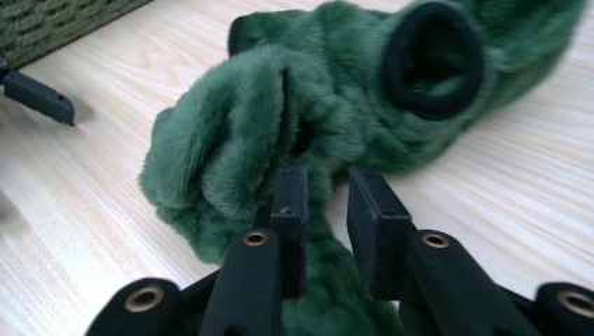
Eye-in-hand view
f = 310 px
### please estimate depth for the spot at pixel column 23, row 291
Roughly 15.6 centimeters.

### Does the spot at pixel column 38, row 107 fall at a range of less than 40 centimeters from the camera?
Yes

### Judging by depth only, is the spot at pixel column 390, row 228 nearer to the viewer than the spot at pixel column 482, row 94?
Yes

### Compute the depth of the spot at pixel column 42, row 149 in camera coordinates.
Roughly 21.0 centimeters from the viewpoint.

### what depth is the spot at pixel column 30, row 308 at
About 15.1 centimeters from the camera.

